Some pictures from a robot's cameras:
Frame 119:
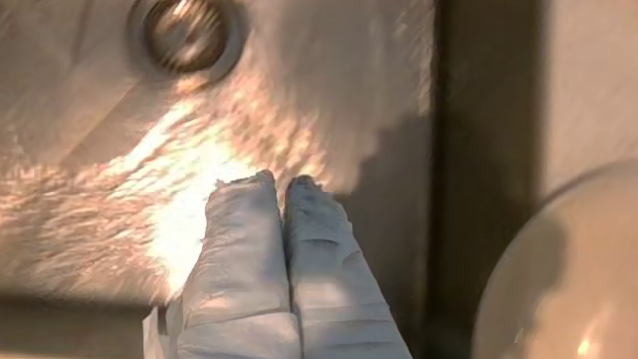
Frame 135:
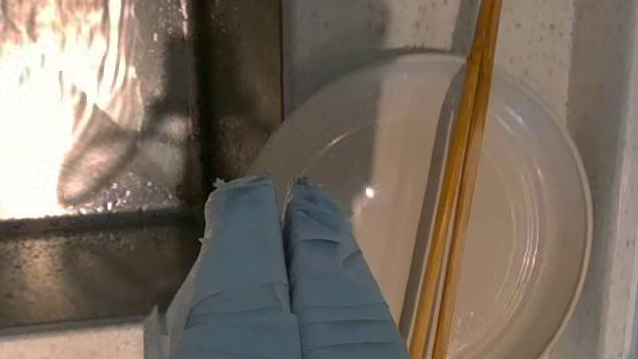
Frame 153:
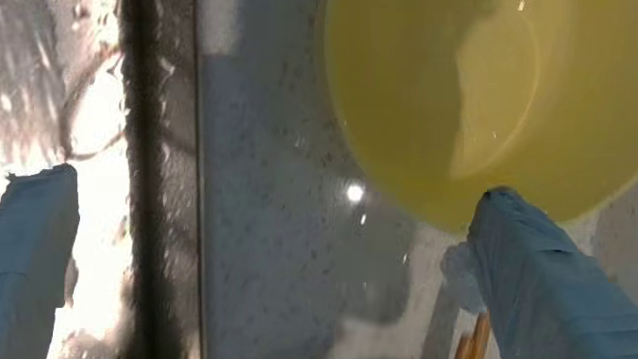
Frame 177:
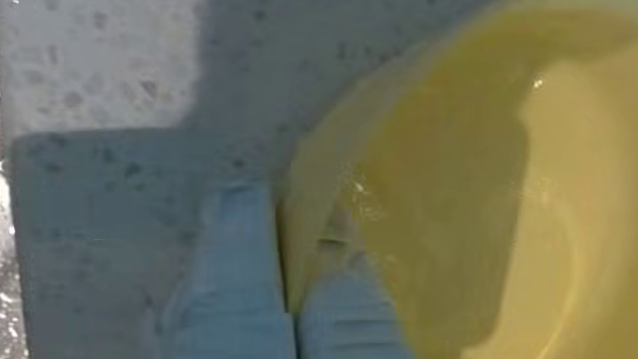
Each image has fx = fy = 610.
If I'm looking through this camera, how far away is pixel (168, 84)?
138 millimeters
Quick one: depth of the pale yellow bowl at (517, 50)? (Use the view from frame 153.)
250 millimeters
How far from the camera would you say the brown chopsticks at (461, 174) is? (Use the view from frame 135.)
341 millimeters
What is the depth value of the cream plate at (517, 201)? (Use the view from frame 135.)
363 millimeters
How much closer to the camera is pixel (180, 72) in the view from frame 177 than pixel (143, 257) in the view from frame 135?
282 millimeters
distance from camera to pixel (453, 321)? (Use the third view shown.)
259 millimeters
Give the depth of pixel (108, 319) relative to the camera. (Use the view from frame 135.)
315 millimeters
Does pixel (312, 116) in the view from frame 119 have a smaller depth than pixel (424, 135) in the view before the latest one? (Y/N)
N
